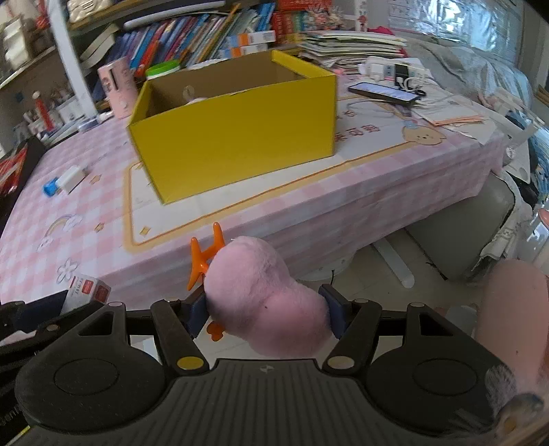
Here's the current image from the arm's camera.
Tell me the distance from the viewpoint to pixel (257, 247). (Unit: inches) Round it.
5 inches
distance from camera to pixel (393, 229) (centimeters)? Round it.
44 centimeters
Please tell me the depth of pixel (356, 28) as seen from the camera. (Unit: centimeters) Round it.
68 centimeters
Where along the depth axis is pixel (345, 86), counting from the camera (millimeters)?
535 millimeters
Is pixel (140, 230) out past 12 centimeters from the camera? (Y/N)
Y
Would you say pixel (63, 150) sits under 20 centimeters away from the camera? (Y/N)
N
